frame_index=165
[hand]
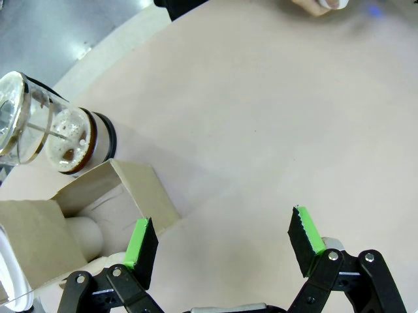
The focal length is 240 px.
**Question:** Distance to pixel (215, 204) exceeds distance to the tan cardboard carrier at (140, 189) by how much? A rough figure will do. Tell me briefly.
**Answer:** My estimate is 2 inches.

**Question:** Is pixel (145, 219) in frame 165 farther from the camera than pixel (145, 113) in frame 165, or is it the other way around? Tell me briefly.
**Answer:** The farther one is pixel (145, 113) in frame 165.

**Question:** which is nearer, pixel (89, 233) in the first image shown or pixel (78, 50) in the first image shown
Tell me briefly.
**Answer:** That's pixel (89, 233) in the first image shown.

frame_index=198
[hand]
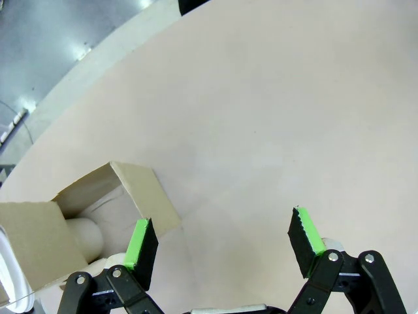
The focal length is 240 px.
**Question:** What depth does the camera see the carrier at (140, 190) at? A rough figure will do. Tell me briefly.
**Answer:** Depth: 9 inches.

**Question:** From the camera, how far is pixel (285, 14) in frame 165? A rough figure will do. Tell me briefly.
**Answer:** Its depth is about 12 inches.

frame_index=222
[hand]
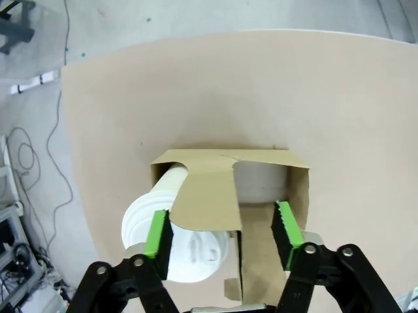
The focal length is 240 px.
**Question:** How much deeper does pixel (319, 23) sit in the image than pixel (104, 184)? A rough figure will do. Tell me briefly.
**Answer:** Around 26 inches, I think.

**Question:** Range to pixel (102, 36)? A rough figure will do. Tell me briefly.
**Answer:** It's roughly 45 inches from the lens.

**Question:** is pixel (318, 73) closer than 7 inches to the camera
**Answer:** No

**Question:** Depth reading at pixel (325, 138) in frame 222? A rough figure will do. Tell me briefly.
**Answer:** It's about 13 inches away.

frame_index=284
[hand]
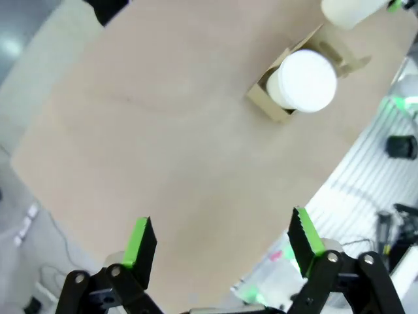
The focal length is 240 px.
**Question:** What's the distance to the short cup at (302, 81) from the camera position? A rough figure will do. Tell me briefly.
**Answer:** The depth is 12 inches.

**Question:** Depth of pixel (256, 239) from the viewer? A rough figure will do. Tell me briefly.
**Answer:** Maybe 19 inches.

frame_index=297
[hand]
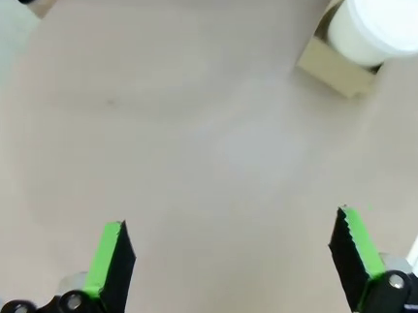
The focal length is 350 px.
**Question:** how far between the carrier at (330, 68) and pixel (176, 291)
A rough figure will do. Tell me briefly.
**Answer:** Close to 13 inches.

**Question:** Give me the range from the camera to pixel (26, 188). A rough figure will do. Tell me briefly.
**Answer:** Approximately 17 inches.

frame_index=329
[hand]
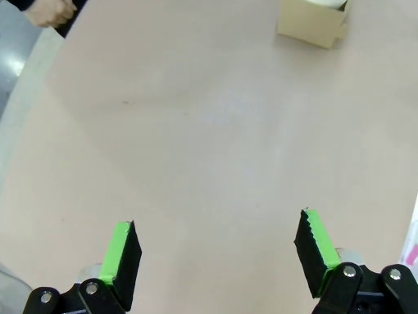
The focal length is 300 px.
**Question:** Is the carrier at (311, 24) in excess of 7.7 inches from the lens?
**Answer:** Yes

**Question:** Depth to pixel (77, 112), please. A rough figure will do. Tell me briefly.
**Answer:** 17 inches.

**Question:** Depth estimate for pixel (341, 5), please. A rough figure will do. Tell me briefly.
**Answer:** Roughly 12 inches from the viewpoint.

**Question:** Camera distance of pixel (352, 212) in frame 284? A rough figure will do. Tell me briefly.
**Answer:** About 26 inches from the camera.

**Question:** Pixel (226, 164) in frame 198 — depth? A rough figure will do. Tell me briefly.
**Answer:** Somewhere near 11 inches.

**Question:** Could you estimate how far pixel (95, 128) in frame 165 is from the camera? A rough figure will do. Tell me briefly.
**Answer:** It's roughly 11 inches from the lens.

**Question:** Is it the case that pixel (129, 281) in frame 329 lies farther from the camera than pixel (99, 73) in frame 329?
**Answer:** No

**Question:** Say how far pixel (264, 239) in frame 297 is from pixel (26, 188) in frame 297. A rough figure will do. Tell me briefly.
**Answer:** Straight line: 13 inches.

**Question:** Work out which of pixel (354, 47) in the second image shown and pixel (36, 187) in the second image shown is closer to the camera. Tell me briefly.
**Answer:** Looks like pixel (354, 47) in the second image shown.

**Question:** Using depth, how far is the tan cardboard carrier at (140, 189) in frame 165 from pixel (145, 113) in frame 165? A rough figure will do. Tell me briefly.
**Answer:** I get 5 inches.

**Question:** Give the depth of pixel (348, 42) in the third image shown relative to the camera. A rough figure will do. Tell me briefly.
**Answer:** I'd estimate 12 inches.

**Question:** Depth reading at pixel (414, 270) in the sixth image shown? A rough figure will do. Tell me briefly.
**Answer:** About 17 inches.

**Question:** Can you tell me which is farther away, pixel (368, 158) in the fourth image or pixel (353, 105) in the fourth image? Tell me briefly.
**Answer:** Pixel (368, 158) in the fourth image sits farther back.

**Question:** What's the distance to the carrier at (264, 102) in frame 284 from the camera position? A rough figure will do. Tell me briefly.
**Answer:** Roughly 17 inches from the viewpoint.

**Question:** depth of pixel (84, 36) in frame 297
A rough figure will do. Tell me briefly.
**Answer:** Roughly 18 inches.

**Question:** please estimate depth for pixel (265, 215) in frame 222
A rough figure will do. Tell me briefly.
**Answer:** Approximately 13 inches.

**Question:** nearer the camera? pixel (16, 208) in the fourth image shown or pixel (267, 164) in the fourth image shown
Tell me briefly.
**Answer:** Should be pixel (267, 164) in the fourth image shown.

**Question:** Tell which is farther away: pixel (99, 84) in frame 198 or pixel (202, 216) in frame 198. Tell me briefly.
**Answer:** The more distant is pixel (99, 84) in frame 198.

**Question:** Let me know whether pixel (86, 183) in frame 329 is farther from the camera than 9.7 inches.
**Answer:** Yes

